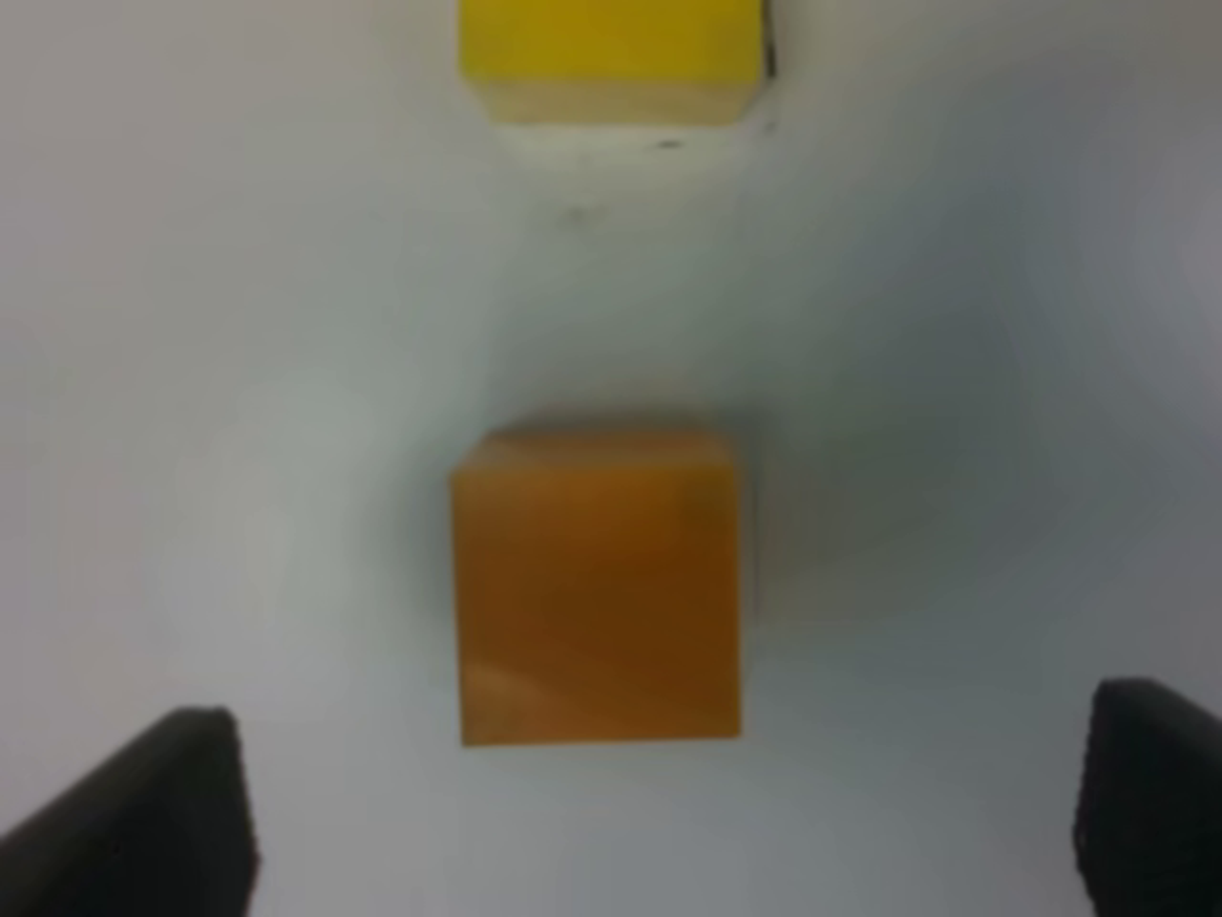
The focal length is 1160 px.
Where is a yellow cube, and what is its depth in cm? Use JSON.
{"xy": [545, 62], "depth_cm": 16.2}
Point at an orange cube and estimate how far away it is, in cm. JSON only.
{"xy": [596, 539], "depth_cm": 16.5}
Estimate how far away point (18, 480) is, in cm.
20.5
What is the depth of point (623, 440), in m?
0.20
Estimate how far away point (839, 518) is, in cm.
21.0
